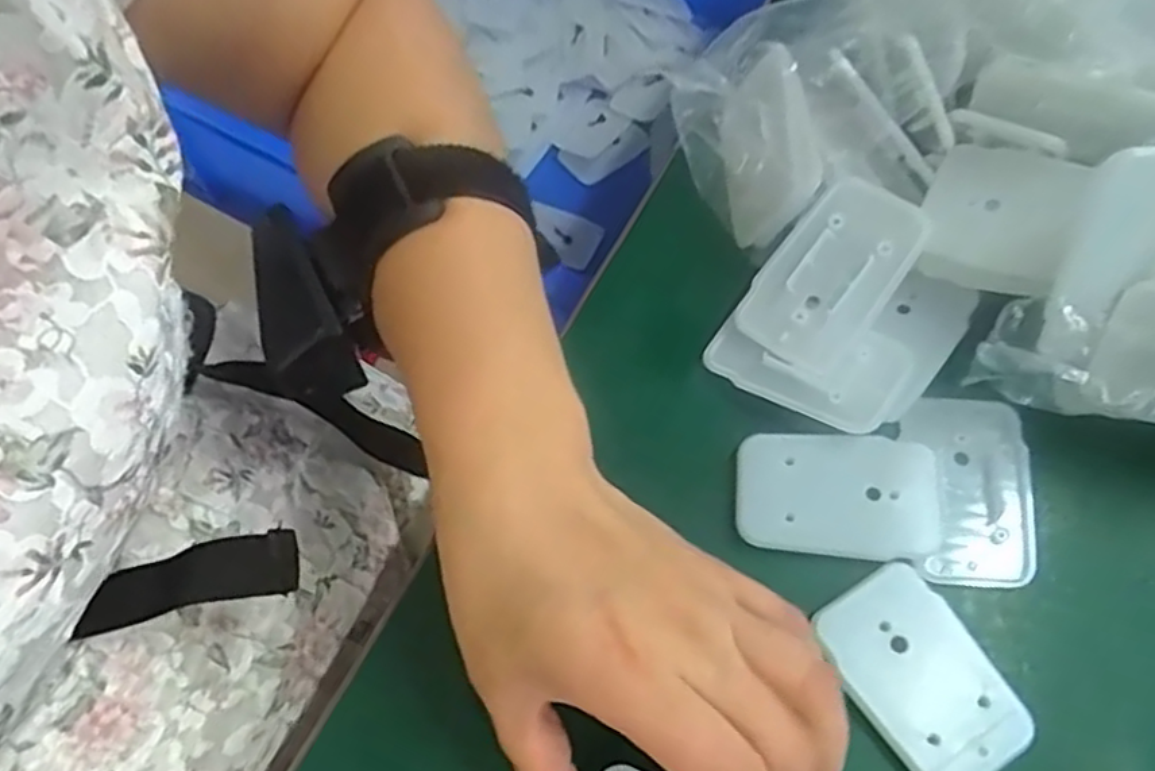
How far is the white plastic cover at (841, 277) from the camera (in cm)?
29.8
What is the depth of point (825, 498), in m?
0.282
